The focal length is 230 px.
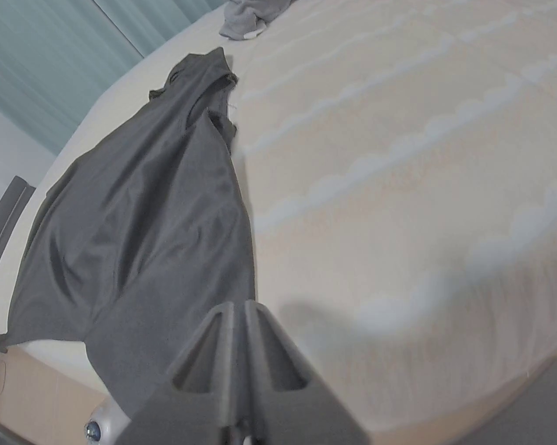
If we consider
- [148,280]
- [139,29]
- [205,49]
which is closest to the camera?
[148,280]

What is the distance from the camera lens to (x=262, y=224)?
14.7 cm

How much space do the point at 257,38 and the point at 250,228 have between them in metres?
0.355

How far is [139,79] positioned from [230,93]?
0.661 meters

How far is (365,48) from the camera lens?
0.615ft

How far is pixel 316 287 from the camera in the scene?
11.8 centimetres

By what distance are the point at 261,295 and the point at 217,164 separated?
0.106 metres

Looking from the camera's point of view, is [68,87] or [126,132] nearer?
[126,132]

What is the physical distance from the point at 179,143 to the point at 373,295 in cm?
19.9

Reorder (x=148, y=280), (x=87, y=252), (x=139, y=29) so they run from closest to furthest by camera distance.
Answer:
(x=148, y=280), (x=87, y=252), (x=139, y=29)

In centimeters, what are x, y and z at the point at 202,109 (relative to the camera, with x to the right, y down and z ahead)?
(-9.2, -14.0, 24.8)

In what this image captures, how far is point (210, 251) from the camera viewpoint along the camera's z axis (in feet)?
0.477

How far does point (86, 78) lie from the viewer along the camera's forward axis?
1.140 m

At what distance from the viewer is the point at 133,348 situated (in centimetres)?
12.9

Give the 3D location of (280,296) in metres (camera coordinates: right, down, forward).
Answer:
(0.002, 0.040, 0.122)

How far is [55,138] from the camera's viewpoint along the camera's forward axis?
4.890 feet

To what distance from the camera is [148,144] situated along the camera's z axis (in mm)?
262

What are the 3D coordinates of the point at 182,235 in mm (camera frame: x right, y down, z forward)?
(-70, 11, 159)

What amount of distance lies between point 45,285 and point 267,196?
1.140 feet

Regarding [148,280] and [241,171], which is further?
[241,171]

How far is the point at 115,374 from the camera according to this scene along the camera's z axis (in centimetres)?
12.0

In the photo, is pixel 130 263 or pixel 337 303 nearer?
pixel 337 303

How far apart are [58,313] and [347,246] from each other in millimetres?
307
